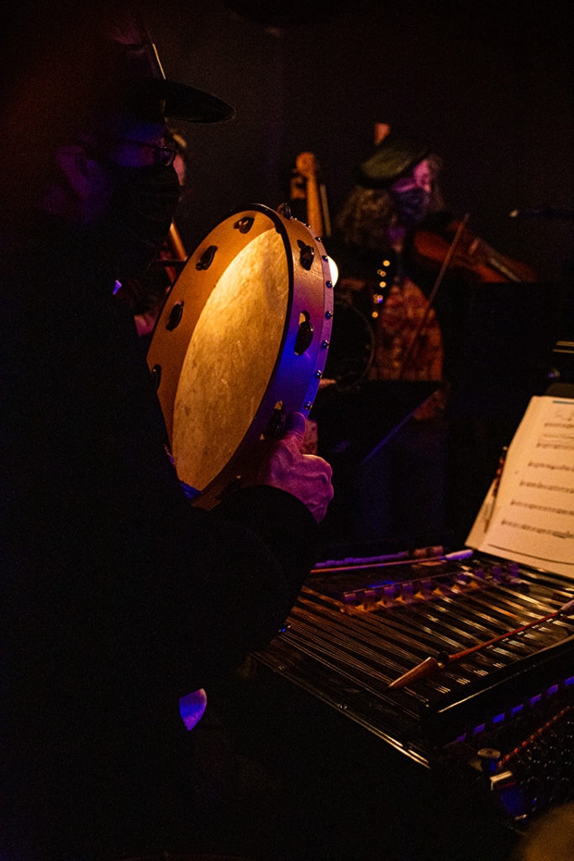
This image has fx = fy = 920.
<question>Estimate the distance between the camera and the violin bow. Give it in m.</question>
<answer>2.523 m.</answer>
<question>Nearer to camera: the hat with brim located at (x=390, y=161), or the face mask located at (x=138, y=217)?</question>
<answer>The face mask.</answer>
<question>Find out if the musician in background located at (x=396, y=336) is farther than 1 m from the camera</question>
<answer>Yes.</answer>
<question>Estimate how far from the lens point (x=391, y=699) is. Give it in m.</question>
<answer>1.173 m.</answer>
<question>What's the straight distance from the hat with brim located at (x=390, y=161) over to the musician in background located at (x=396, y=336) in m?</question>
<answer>0.558 m.</answer>
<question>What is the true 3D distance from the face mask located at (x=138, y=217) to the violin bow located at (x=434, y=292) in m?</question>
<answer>1.493 m.</answer>
